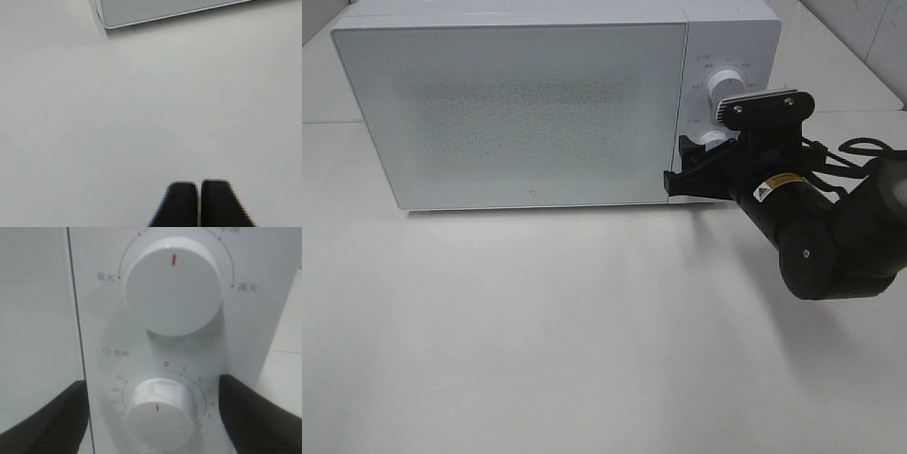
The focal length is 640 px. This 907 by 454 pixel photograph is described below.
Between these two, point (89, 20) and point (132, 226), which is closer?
point (132, 226)

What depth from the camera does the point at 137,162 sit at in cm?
39.1

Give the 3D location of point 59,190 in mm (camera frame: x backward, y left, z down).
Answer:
(-380, 53, 44)

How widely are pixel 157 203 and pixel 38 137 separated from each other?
0.303 feet

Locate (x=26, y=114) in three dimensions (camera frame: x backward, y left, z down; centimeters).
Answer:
(-42.7, 8.0, 0.1)

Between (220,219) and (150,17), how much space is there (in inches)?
14.64

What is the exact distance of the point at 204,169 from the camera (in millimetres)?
384

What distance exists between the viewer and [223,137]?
0.402 m

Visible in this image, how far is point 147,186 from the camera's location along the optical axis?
0.378 meters

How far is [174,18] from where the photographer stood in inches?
19.00

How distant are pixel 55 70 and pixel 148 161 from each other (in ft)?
0.359

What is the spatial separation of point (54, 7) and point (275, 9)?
0.173 m

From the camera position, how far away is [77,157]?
397 mm

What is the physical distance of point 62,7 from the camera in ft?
1.692

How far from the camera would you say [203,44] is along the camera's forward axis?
46.3 centimetres

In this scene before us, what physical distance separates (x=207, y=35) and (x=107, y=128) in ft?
0.365

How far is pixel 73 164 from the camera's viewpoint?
39.3cm

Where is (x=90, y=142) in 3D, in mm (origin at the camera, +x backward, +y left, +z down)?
(-406, 37, 18)

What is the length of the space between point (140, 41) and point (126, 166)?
0.115 meters
